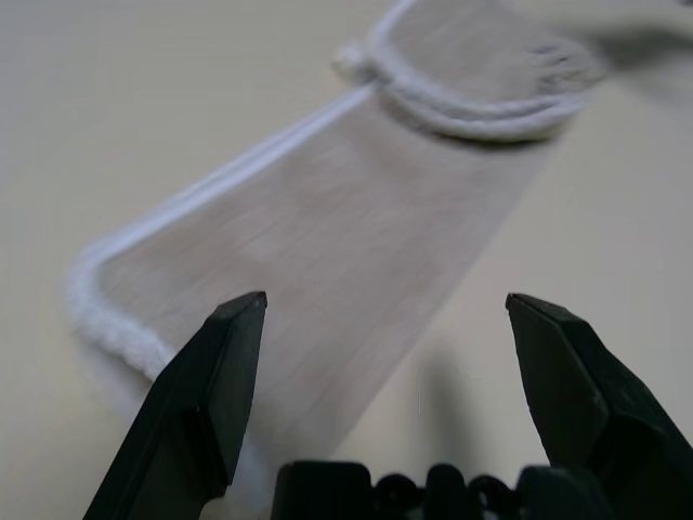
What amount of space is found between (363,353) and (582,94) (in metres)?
0.27

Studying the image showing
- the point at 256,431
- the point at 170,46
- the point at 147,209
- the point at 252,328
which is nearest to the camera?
the point at 252,328

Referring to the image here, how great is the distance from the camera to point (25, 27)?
302 mm

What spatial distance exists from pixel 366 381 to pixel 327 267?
0.05 meters

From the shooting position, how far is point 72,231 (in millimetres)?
194

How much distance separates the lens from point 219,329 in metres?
0.10

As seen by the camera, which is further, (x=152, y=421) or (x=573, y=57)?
(x=573, y=57)

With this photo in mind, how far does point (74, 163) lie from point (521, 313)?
0.23 metres

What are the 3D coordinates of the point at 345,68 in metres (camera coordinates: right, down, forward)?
(0.000, -0.136, 0.297)

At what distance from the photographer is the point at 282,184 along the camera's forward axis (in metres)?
0.22

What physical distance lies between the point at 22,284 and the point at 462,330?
182 millimetres

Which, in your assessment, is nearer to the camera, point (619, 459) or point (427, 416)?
point (619, 459)

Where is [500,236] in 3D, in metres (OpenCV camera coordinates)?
(0.077, -0.014, 0.212)

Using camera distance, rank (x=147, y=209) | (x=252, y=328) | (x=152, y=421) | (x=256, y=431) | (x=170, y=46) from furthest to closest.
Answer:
(x=170, y=46)
(x=147, y=209)
(x=256, y=431)
(x=252, y=328)
(x=152, y=421)

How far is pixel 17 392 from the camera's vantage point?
14.9 centimetres

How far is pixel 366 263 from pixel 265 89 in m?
0.15

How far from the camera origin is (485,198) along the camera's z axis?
22.6cm

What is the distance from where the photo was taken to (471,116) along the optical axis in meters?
0.25

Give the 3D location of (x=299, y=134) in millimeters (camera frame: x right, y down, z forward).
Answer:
(-27, -75, 248)

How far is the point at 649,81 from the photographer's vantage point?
0.33 meters

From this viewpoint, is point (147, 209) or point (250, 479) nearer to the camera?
point (250, 479)

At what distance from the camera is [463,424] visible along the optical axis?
0.505ft

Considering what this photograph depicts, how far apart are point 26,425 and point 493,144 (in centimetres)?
25.7
